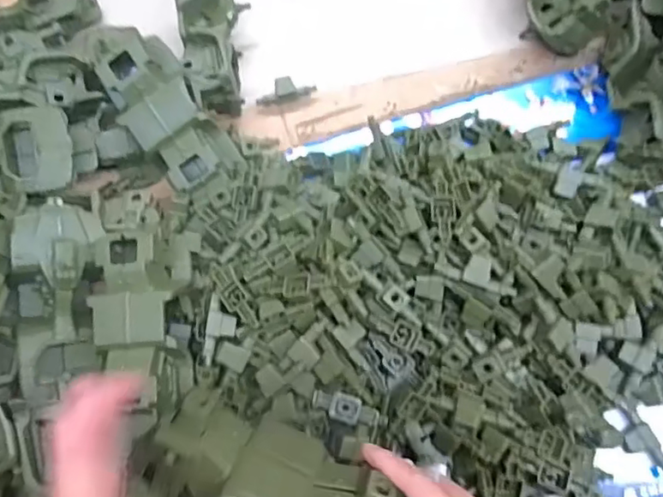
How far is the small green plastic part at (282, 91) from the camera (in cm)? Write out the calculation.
Opposite edges: (255, 102), (316, 86)
True span ≈ 7.1 cm
Span in the image = sqrt((316 - 255)^2 + (102 - 86)^2) = 63 px
Focal length ≈ 590 px
Depth = focal length * true span / span in the image = 590 * 7.1 / 63 = 66.5 cm
